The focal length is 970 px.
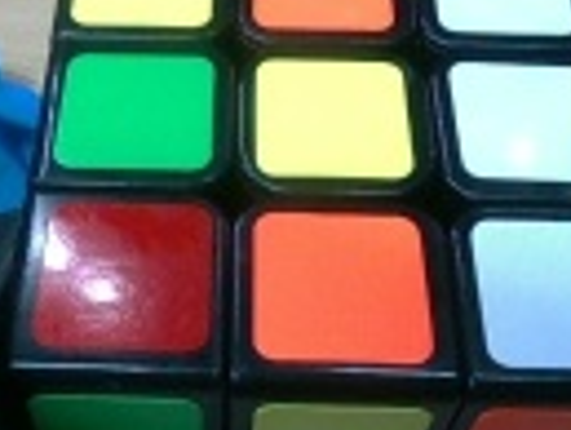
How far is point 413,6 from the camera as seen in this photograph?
0.089 meters

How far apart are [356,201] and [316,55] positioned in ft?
0.050

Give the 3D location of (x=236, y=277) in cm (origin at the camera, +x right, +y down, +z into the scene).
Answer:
(-0.4, 0.5, 7.2)

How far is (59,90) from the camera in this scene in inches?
3.13

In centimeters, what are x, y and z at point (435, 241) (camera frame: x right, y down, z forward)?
(1.1, 0.2, 7.5)

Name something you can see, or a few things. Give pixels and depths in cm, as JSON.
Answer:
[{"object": "puzzle cube", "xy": [343, 183], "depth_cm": 7.7}]

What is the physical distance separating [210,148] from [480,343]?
0.085 ft

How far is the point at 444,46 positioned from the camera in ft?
0.282

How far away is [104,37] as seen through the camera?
83 mm

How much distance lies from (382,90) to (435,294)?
0.019 meters

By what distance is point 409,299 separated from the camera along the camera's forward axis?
7.2cm

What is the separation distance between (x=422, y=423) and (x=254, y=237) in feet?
0.062

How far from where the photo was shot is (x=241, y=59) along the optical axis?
0.084 metres

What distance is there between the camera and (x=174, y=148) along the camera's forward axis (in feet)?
0.254

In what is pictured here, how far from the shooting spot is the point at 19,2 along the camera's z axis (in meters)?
0.446
